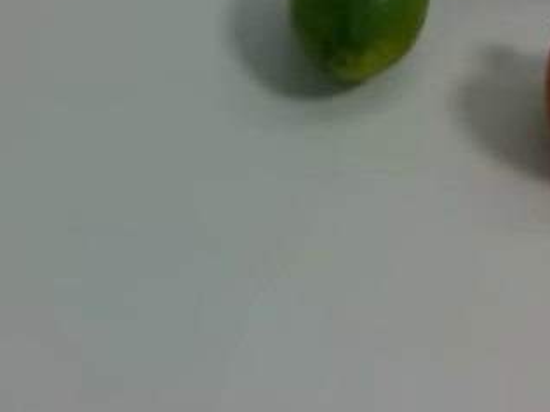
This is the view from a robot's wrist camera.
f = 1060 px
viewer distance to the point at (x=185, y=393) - 38.5 centimetres
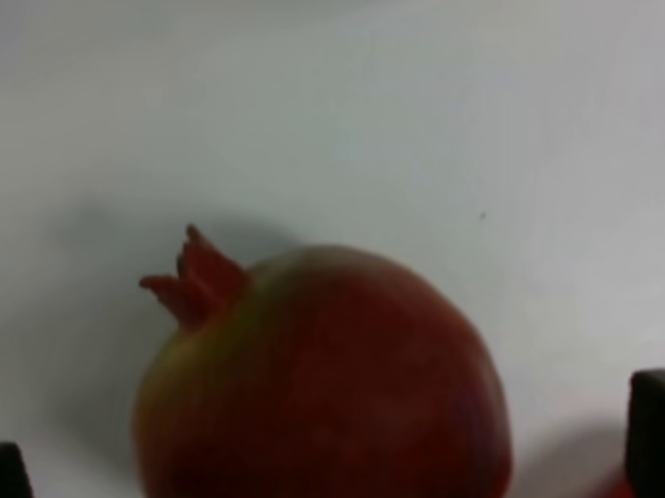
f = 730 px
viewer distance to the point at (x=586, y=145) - 18.1 centimetres
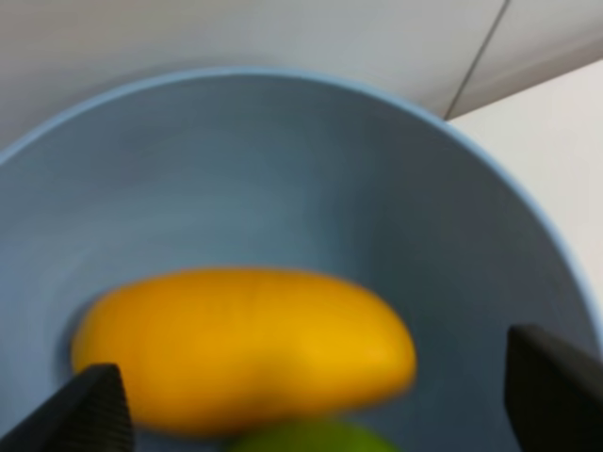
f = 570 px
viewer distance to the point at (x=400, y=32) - 24.7 centimetres
